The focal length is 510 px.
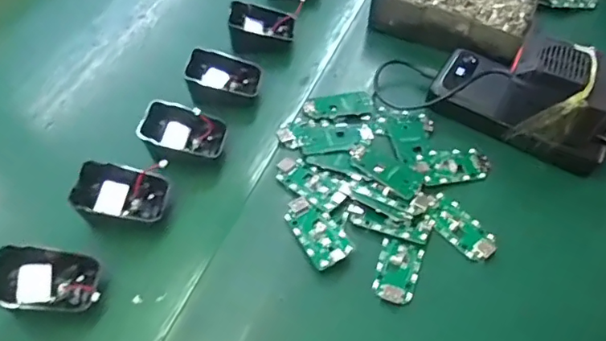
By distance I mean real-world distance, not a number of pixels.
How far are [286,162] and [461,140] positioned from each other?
15.9cm

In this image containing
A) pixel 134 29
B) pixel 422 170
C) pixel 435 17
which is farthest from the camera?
pixel 134 29

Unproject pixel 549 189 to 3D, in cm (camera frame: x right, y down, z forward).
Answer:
(20.9, 1.6, 43.5)

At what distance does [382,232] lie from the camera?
397 mm

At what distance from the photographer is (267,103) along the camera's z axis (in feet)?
1.61

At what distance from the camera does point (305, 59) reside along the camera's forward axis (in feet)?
1.75

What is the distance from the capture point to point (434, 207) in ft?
1.36

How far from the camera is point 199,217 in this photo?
0.43 m

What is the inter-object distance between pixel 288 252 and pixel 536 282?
0.612 ft

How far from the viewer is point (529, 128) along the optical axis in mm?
435

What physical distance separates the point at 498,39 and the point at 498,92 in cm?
9.2

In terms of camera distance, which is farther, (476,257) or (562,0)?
(562,0)

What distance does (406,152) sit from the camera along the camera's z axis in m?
0.44

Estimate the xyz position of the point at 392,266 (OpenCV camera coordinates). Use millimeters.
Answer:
(67, 72, 384)

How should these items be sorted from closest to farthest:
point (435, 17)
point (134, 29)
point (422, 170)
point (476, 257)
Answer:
point (476, 257) → point (422, 170) → point (435, 17) → point (134, 29)

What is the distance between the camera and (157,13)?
57.7 cm

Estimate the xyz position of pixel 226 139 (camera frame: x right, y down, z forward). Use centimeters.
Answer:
(-6.8, -2.7, 45.2)

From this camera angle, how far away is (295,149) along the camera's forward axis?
444 mm

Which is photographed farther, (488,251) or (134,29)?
(134,29)

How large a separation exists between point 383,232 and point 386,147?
8.4 centimetres

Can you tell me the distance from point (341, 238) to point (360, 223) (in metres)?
0.03

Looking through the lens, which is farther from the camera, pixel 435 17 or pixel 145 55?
pixel 145 55

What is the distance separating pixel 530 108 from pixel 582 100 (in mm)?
38
